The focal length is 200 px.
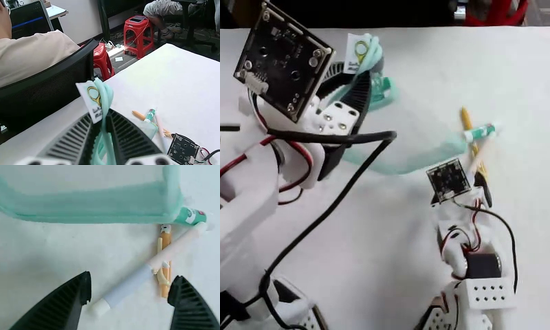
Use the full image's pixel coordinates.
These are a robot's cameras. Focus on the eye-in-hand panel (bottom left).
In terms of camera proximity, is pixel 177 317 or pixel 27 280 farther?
pixel 27 280

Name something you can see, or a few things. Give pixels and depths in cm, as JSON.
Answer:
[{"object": "white pen", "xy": [137, 276], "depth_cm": 18.5}, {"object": "orange pencil", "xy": [166, 264], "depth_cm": 18.9}, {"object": "teal-capped pen", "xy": [191, 215], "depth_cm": 20.1}]

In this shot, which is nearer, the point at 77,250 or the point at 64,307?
the point at 64,307

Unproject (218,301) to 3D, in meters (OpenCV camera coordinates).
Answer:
(0.111, 0.056, 0.210)

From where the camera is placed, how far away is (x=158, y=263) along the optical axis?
18.8 centimetres

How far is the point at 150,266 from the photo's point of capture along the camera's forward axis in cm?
18.7

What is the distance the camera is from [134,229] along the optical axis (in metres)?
0.214

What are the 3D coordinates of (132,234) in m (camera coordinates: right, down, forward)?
(0.023, -0.014, 0.211)

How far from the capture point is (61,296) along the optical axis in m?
0.105

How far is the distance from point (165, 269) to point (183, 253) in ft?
0.123

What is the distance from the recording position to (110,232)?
0.204m

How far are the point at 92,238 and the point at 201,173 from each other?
0.191 meters

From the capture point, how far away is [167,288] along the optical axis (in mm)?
192

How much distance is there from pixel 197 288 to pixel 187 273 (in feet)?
0.057

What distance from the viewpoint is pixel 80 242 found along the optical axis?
191 millimetres

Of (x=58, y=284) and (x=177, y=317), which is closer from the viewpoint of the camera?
(x=177, y=317)

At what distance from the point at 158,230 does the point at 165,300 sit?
0.075 meters

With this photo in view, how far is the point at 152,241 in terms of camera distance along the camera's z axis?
21.5 cm
